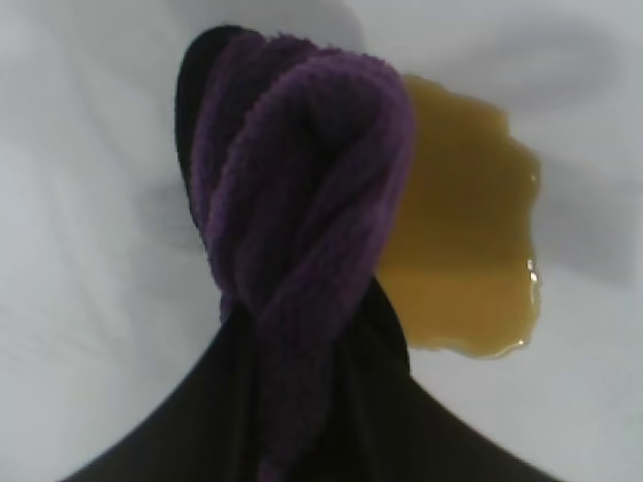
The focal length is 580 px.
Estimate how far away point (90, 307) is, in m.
0.204
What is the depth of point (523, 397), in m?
0.155
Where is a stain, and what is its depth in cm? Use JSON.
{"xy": [471, 254], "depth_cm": 14.6}
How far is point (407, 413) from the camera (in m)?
0.077
